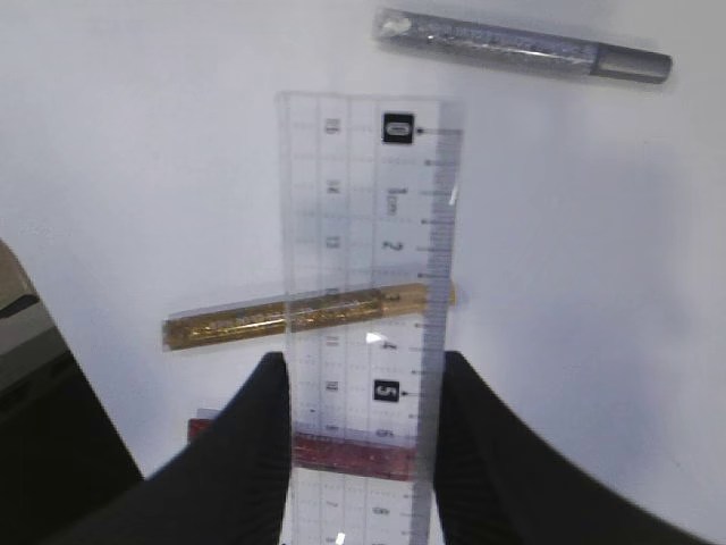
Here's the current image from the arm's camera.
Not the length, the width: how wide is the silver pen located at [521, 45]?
1.4 centimeters

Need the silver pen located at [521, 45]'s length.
13.0 centimeters

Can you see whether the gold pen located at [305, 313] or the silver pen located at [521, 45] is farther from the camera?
the silver pen

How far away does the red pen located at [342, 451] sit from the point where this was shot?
11.8 centimeters

